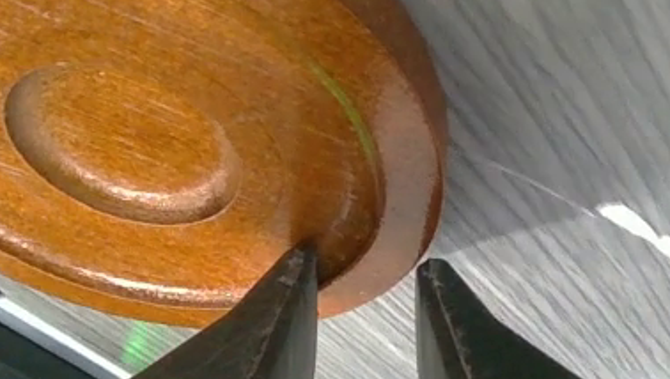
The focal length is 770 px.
point (x=293, y=9) depth estimate (millimetres):
99
depth at point (x=288, y=300) (millimetres):
115
point (x=259, y=50) range from camera (millimetres):
106
point (x=442, y=84) distance from lens (millimetres):
117
point (x=426, y=177) camera distance (millimetres):
120
